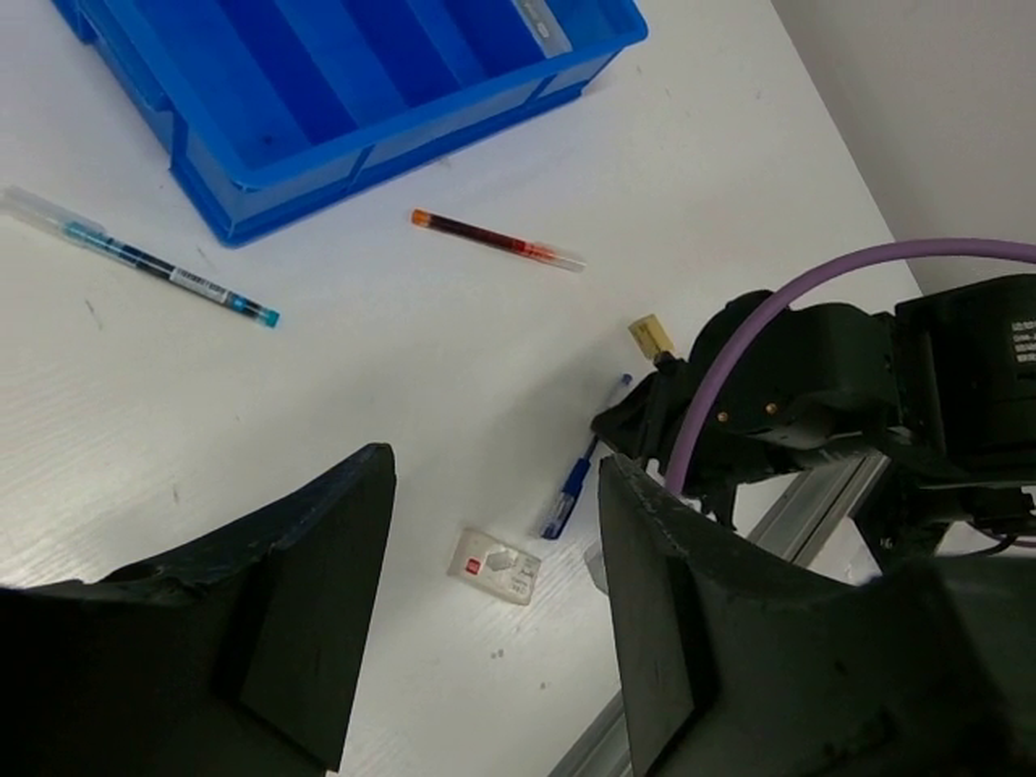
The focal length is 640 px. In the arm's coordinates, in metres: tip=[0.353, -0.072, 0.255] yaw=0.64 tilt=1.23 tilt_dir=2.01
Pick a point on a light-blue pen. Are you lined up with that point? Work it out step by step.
Light-blue pen: pixel (143, 261)
Going straight down, the gripper lands at: (288, 531)
Error right in the image ~ -0.093 m
Error up in the image ~ 0.136 m
Image right, in the arm's axes = (cos(yaw), sin(yaw)) = (cos(0.64), sin(0.64)) = (0.802, 0.597)
Image up, in the arm's axes = (-sin(yaw), cos(yaw)) = (-0.597, 0.802)
Move = error right * image right + error up * image up = -0.093 * (0.802, 0.597) + 0.136 * (-0.597, 0.802) = (-0.156, 0.054) m
New position = tip + move = (0.353, -0.072) + (-0.156, 0.054) = (0.197, -0.018) m
Length of the move = sqrt((-0.156)**2 + 0.054**2) = 0.165 m
Lined up (within 0.02 m)? 0.165 >= 0.02, so no
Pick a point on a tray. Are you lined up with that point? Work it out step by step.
Tray: pixel (374, 97)
Going straight down, the gripper lands at: (288, 531)
Error right in the image ~ 0.020 m
Error up in the image ~ 0.292 m
Image right, in the arm's axes = (cos(yaw), sin(yaw)) = (cos(0.64), sin(0.64)) = (0.802, 0.597)
Image up, in the arm's axes = (-sin(yaw), cos(yaw)) = (-0.597, 0.802)
Move = error right * image right + error up * image up = 0.020 * (0.802, 0.597) + 0.292 * (-0.597, 0.802) = (-0.158, 0.246) m
New position = tip + move = (0.353, -0.072) + (-0.158, 0.246) = (0.195, 0.174) m
Length of the move = sqrt((-0.158)**2 + 0.246**2) = 0.292 m
Lined up (within 0.02 m)? 0.292 >= 0.02, so no
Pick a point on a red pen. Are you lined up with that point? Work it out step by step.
Red pen: pixel (494, 242)
Going straight down, the gripper lands at: (288, 531)
Error right in the image ~ 0.118 m
Error up in the image ~ 0.211 m
Image right, in the arm's axes = (cos(yaw), sin(yaw)) = (cos(0.64), sin(0.64)) = (0.802, 0.597)
Image up, in the arm's axes = (-sin(yaw), cos(yaw)) = (-0.597, 0.802)
Move = error right * image right + error up * image up = 0.118 * (0.802, 0.597) + 0.211 * (-0.597, 0.802) = (-0.031, 0.240) m
New position = tip + move = (0.353, -0.072) + (-0.031, 0.240) = (0.322, 0.168) m
Length of the move = sqrt((-0.031)**2 + 0.240**2) = 0.242 m
Lined up (within 0.02 m)? 0.242 >= 0.02, so no
